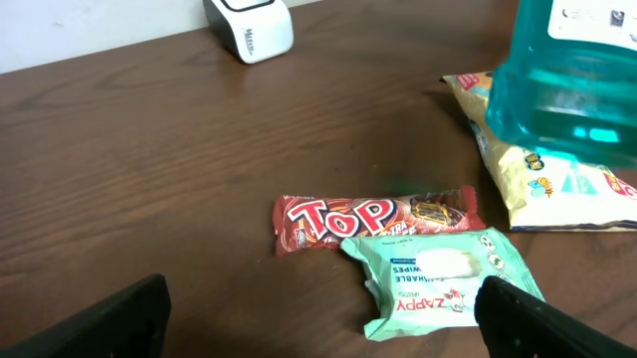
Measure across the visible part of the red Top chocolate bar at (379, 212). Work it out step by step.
Real span ~ 17.1 cm
Edge pixels: (274, 226), (476, 201)
Span in pixels = sqrt((476 - 274)**2 + (226 - 201)**2) = 204 px
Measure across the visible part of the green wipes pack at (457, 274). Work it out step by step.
Real span ~ 10.9 cm
Edge pixels: (368, 288), (525, 265)
Span in pixels = sqrt((525 - 368)**2 + (288 - 265)**2) = 159 px
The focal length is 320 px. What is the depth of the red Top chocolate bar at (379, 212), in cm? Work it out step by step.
Depth = focal length * real span / span in pixels = 320 * 17.1 / 204 = 26.8 cm
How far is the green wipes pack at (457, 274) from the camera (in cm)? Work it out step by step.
Depth = focal length * real span / span in pixels = 320 * 10.9 / 159 = 21.9 cm
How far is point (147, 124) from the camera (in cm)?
35.4
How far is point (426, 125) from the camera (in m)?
0.364
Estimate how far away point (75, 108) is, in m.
0.372
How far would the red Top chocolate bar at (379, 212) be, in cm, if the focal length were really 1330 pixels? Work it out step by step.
Depth = focal length * real span / span in pixels = 1330 * 17.1 / 204 = 111.5 cm
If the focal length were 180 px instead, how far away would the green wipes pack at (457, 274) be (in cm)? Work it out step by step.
Depth = focal length * real span / span in pixels = 180 * 10.9 / 159 = 12.3 cm
